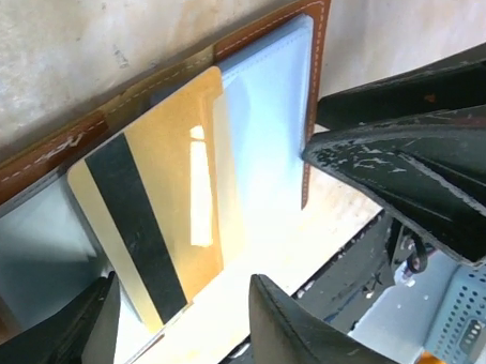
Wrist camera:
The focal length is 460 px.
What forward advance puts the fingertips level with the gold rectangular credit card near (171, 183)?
19 millimetres
